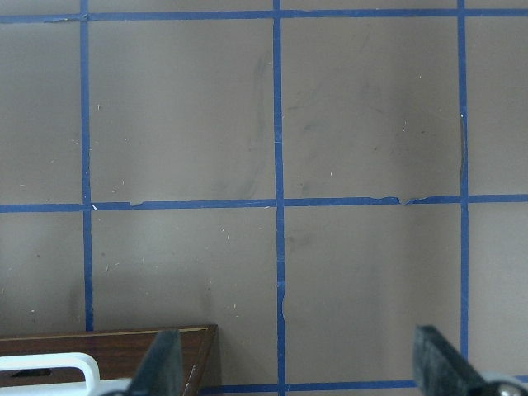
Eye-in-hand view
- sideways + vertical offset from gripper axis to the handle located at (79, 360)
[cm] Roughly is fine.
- left by 19 centimeters; down by 11 centimeters
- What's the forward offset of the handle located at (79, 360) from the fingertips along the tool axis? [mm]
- 183 millimeters
